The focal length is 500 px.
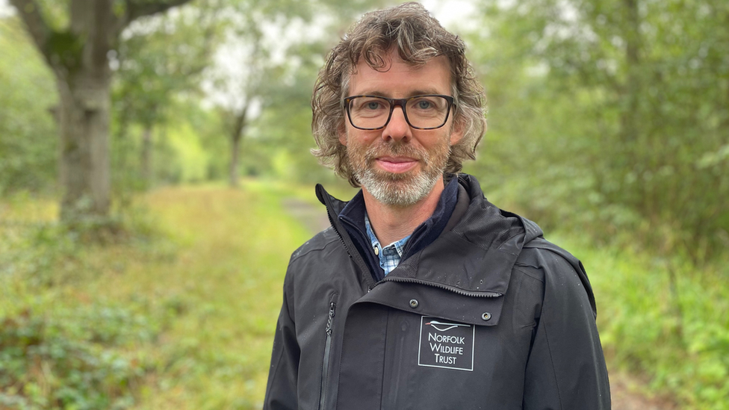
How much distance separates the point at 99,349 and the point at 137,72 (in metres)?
6.98

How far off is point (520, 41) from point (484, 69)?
1.49 m

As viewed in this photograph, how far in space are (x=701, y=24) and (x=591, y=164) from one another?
8.21 ft

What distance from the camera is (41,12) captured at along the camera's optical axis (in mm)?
7742

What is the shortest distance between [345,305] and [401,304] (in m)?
0.23

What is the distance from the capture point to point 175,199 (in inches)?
680

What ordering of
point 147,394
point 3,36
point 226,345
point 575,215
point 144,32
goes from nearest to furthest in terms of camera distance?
1. point 147,394
2. point 226,345
3. point 575,215
4. point 144,32
5. point 3,36

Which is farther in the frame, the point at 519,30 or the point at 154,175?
the point at 154,175

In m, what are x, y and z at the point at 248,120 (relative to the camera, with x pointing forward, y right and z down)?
(31.02, -7.16, -5.20)

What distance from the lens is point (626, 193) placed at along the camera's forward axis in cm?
786

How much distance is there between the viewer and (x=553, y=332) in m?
1.42

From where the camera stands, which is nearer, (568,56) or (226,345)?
(226,345)

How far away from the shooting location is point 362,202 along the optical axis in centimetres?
198

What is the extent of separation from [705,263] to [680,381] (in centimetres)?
323

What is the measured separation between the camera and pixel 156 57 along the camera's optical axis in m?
10.1

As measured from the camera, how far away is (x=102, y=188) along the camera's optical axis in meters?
8.66

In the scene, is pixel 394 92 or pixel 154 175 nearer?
pixel 394 92

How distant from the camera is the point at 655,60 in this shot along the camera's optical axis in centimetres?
733

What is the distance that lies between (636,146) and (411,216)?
279 inches

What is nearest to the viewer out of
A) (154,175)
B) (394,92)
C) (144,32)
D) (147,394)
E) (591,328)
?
(591,328)

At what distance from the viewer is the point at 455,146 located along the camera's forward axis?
2.09m

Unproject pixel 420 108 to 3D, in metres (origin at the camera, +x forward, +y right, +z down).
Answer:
(1.78, 0.20, -0.34)

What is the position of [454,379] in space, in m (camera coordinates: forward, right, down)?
(1.44, 0.26, 0.50)
